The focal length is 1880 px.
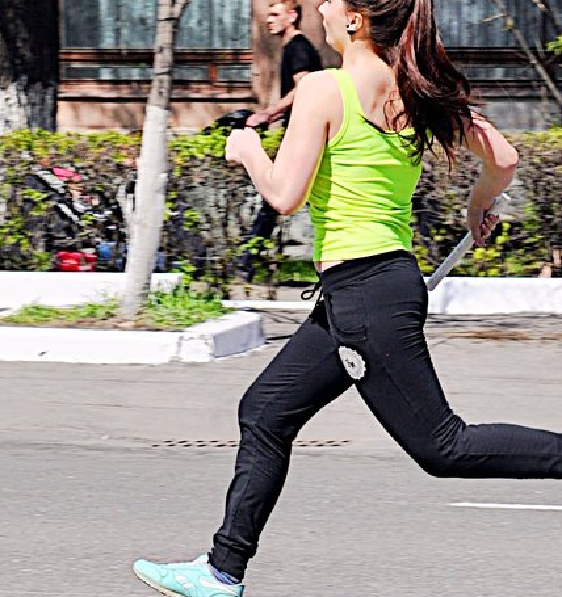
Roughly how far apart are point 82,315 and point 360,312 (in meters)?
6.97

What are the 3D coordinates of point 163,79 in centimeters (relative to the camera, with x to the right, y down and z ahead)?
(-77, -143, 1227)

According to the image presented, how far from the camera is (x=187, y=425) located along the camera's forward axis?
9645 mm

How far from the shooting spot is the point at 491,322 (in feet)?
42.5

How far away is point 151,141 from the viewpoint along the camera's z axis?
12.2 metres

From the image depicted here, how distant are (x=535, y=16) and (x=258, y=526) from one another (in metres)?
15.1

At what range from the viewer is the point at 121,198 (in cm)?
1371

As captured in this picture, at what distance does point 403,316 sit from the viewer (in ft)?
16.8

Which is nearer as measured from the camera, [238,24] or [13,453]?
[13,453]

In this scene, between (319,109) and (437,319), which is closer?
(319,109)

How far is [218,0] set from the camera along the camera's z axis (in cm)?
2054

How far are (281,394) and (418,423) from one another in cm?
40

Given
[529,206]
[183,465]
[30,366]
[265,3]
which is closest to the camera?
[183,465]

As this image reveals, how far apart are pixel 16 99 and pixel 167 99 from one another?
455 centimetres

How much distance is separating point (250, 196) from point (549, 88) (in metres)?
6.50

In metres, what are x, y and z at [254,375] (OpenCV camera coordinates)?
(-0.16, 0.45, 10.94)

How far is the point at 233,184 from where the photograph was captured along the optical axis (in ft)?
44.2

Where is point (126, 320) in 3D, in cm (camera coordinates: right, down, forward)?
(-98, 14, 1186)

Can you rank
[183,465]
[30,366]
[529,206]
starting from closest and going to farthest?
1. [183,465]
2. [30,366]
3. [529,206]

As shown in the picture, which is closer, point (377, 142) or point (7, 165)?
point (377, 142)

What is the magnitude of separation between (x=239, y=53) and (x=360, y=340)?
1558 cm

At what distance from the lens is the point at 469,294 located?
522 inches

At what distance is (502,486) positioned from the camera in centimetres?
842
